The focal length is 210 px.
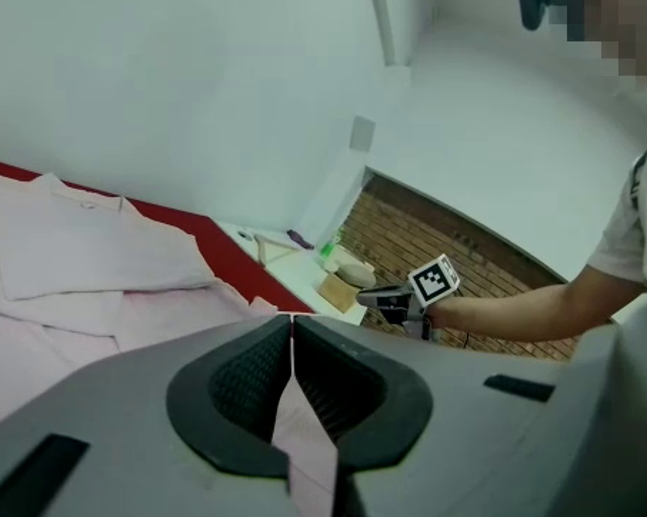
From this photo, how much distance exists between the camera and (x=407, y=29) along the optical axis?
35.95 inches

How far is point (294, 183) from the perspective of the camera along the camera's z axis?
106.1cm

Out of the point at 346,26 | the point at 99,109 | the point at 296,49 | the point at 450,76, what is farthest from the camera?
the point at 450,76

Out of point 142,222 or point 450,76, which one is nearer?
point 142,222

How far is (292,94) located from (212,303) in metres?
0.789

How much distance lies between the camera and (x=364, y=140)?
48.81 inches

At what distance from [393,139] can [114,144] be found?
1441mm

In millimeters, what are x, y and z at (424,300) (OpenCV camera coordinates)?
(180, 78, 383)

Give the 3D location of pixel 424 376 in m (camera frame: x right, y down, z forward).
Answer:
(0.030, 0.035, 0.061)

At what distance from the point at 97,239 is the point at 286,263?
1.931 feet

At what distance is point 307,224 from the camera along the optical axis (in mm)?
1375

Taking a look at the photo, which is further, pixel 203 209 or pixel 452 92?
pixel 452 92

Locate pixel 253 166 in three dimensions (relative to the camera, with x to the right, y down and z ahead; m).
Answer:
(-0.268, -0.353, 0.751)

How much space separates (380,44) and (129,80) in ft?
4.532

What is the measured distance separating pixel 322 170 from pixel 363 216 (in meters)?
0.475

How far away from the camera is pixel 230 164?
65.6 cm

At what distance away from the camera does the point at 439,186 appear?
47.79 inches

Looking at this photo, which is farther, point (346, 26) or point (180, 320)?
point (346, 26)

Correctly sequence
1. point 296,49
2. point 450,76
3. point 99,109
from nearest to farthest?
1. point 99,109
2. point 296,49
3. point 450,76

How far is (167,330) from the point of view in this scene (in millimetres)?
232

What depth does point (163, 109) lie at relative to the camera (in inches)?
14.15

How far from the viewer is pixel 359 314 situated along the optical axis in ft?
2.427

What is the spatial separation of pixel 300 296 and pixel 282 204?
61.7 centimetres
